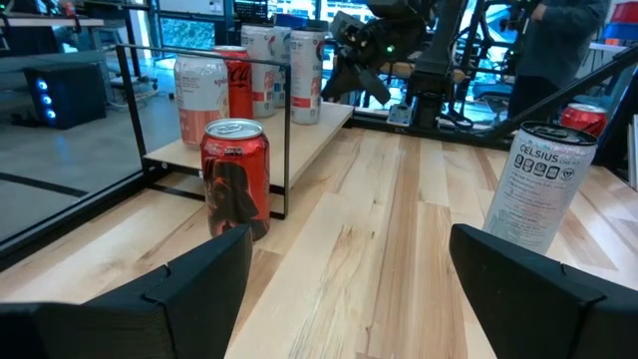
**In this picture, how far from the camera is pixel (234, 17)?
Options: 81.7 in | 50.4 in | 132.6 in**
132.6 in

**Estimate how far from the lens the dark red can seen at (236, 179) is.
Options: 6.1 in | 11.4 in**
11.4 in

**Depth reading at pixel (17, 100)?
Options: 110.4 in | 67.5 in**
110.4 in

